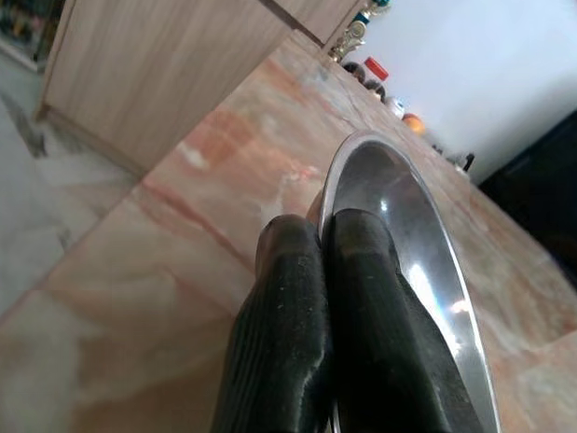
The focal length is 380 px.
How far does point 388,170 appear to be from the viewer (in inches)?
7.22

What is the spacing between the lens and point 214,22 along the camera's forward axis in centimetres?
91.0

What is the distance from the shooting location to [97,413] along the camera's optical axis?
0.387 ft

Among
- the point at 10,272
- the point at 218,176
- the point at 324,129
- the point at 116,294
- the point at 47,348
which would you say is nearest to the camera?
the point at 47,348

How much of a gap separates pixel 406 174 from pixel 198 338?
0.410 feet

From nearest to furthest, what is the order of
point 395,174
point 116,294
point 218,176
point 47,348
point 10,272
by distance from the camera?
point 47,348 < point 116,294 < point 395,174 < point 218,176 < point 10,272

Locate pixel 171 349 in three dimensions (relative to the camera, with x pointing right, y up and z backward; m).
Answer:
(-0.045, -0.051, -0.146)

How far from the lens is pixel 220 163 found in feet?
0.814

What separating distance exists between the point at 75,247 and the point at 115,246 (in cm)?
1.6

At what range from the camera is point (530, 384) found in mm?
332

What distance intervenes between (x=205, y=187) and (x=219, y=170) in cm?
2.3

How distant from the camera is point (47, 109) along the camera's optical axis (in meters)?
1.133

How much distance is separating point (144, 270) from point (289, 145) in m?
0.200

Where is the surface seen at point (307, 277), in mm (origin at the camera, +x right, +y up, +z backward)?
(3, -11, -68)

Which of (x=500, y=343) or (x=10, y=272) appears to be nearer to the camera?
(x=500, y=343)

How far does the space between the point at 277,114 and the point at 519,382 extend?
322mm

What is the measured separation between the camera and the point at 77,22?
0.948 meters

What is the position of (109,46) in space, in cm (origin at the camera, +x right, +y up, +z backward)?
(-46.0, 43.8, -97.1)

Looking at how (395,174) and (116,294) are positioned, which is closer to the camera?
(116,294)

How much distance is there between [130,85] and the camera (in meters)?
1.026

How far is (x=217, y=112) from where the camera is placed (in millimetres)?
301

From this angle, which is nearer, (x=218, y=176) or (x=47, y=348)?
(x=47, y=348)

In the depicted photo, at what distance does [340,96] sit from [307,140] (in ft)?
0.851
